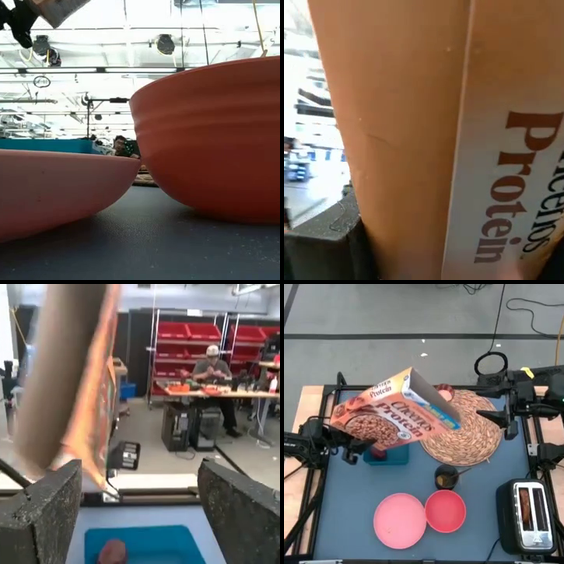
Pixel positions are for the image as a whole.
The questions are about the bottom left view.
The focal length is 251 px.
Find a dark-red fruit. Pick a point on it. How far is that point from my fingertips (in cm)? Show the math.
Where the fingertips would meet: at (138, 467), depth: about 10.9 cm
Dark-red fruit: at (113, 551), depth: about 54.6 cm
Forward = object depth - fingertip depth = 54.6 - 10.9 = 43.7 cm
Right of the fingertips: about -1.3 cm
Down from the fingertips: about 25.8 cm
Straight-line distance = sqrt(forward^2 + right^2 + down^2) = sqrt(43.7^2 + (-1.3)^2 + 25.8^2) = 50.8 cm
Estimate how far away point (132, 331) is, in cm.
454.9
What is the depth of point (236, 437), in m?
3.491
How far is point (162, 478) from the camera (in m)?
0.912
